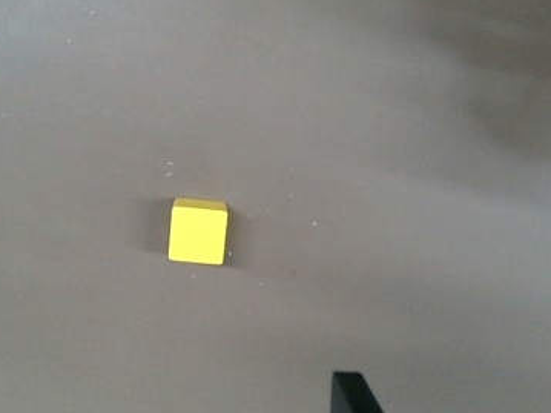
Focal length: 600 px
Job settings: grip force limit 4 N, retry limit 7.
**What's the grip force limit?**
The grip force limit is 4 N.

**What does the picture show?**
A small cube sits on a plain grey surface dotted with a few pale specks, with a dark object poking in at the bottom edge.

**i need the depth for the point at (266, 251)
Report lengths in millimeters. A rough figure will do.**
Roughly 592 mm.

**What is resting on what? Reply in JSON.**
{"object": "yellow block", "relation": "on", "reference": "grey surface"}

